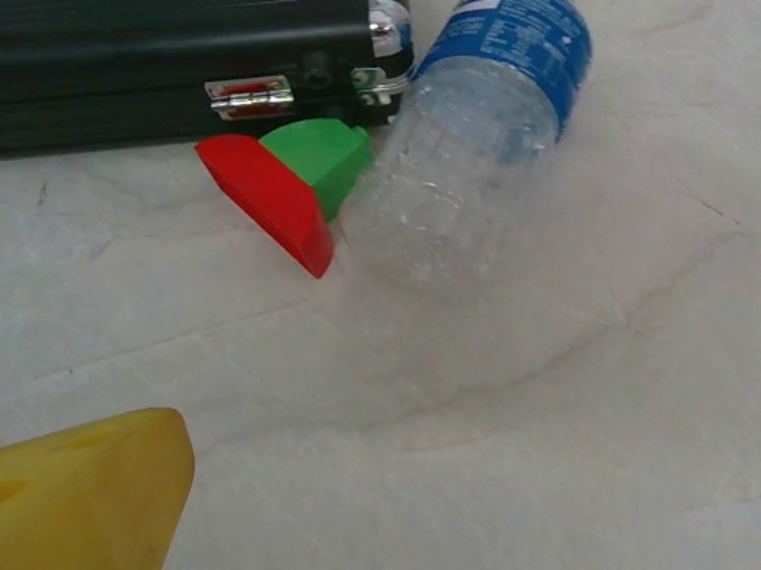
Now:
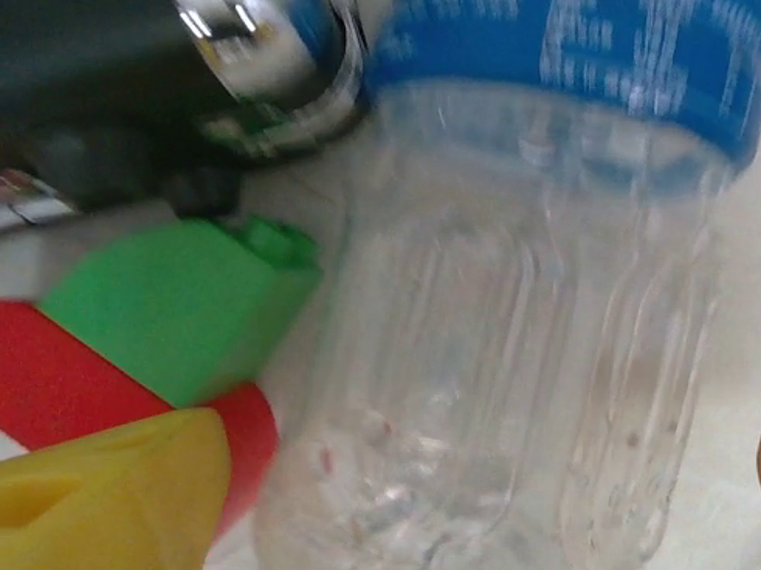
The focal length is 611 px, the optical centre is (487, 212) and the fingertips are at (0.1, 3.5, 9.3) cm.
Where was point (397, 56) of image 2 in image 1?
[433, 53]
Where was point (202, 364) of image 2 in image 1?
[326, 171]
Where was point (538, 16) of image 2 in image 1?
[482, 36]
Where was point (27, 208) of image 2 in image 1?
[276, 94]
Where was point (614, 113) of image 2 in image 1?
[503, 65]
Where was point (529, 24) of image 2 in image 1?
[479, 38]
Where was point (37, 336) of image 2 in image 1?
[257, 154]
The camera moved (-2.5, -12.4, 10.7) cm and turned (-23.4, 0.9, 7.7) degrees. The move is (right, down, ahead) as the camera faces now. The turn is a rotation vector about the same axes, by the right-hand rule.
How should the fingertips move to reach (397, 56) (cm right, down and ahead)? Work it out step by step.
Same point in image 1: (433, 53)
Lens distortion: small
With the camera's turn undone = (433, 53) rotated by (23.4, -0.9, -7.7) degrees = (365, -252)
Parallax in y = -252 − 56 = -308 px
Pixels from centre = -252 − 212 = -464 px
Depth = (focal length × move down − pixels from centre × move ahead) / parallax = (611 × (-12.4) − (-464) × 10.7) / (-308) = (-7576.4 − (-4964.8)) / (-308) = -2611.6 / (-308) = 8.5 cm
Right of the camera = (x − centre x) × depth / focal length = (397 − 487) × 8.5 / 611 = -1.3 cm
Down from the camera = (y − centre y) × depth / focal length = (56 − 212) × 8.5 / 611 = -2.2 cm
Offset = (right, down, depth) − fingertips = (-1.3, -2.2, 8.5) − (0.1, 3.5, 9.3) = (-1.4, -5.7, -0.8) cm
Is that point where the fingertips would close? no
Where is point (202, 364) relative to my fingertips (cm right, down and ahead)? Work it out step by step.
Same point in image 1: (326, 171)
Lens distortion: small
With the camera's turn undone = (326, 171) rotated by (23.4, -0.9, -7.7) degrees = (274, -75)
Parallax in y = -75 − 364 = -439 px
Pixels from centre = -75 − 212 = -287 px
Depth = (focal length × move down − pixels from centre × move ahead) / parallax = (611 × (-12.4) − (-287) × 10.7) / (-439) = (-7576.4 − (-3070.9)) / (-439) = -4505.5 / (-439) = 10.3 cm
Right of the camera = (x − centre x) × depth / focal length = (202 − 487) × 10.3 / 611 = -4.8 cm
Down from the camera = (y − centre y) × depth / focal length = (364 − 212) × 10.3 / 611 = 2.6 cm
Offset = (right, down, depth) − fingertips = (-4.8, 2.6, 10.3) − (0.1, 3.5, 9.3) = (-4.9, -0.9, 1.0) cm
Is that point where the fingertips would close? maybe
